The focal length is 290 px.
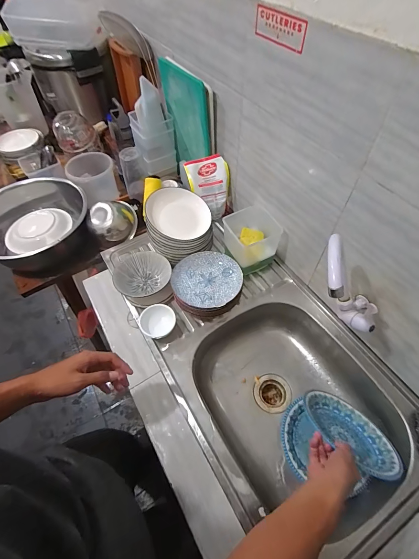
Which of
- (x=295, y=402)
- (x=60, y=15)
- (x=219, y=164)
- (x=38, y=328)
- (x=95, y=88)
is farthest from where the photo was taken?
(x=38, y=328)

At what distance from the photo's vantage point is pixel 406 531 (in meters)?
0.534

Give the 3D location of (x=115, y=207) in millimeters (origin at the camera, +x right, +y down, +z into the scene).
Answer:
(-319, -245, 980)

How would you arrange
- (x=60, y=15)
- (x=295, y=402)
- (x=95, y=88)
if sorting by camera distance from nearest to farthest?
(x=295, y=402) → (x=60, y=15) → (x=95, y=88)

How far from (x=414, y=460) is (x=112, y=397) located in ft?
4.130

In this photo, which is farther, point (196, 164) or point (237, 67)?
point (196, 164)

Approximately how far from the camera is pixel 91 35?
44.20 inches

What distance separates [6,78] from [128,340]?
4.136 feet

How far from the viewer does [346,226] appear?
64.5cm

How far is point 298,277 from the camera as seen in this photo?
2.951 feet

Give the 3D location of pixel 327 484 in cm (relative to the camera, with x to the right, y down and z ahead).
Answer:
(19.2, 33.3, 46.9)

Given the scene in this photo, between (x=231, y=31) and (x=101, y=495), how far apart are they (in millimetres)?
973

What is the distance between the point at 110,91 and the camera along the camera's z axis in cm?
129.0

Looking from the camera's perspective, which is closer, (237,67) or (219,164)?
(237,67)

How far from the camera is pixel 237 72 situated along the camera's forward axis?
2.410ft

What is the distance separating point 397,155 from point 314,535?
59.0 cm

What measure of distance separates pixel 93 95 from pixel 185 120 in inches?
24.19

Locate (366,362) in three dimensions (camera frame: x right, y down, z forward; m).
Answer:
(0.411, 0.218, 0.757)

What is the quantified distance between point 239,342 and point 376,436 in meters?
0.409

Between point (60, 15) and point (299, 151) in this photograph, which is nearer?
point (299, 151)

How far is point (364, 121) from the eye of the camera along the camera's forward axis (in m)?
0.513

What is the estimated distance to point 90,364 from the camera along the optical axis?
1.675 feet

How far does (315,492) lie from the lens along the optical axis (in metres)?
0.456
